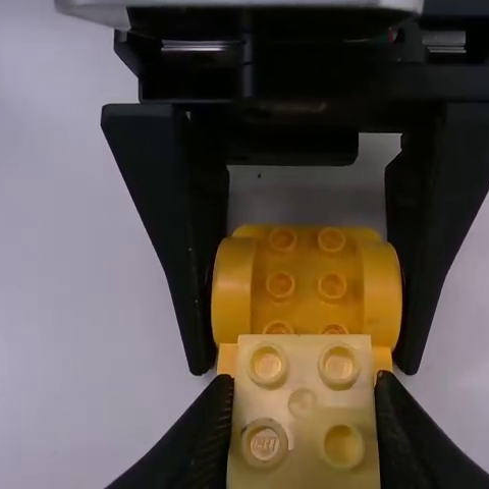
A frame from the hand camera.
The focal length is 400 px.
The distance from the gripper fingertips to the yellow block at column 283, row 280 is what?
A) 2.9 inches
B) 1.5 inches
B
